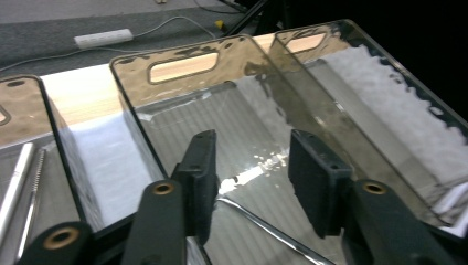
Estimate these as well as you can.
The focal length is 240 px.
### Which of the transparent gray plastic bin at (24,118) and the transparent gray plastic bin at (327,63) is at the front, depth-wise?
the transparent gray plastic bin at (24,118)

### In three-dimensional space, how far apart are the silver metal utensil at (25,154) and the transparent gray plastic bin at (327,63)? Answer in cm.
42.5 centimeters

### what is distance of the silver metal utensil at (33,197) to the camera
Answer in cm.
20.2 centimeters

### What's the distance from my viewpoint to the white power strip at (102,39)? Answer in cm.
118.7 centimeters

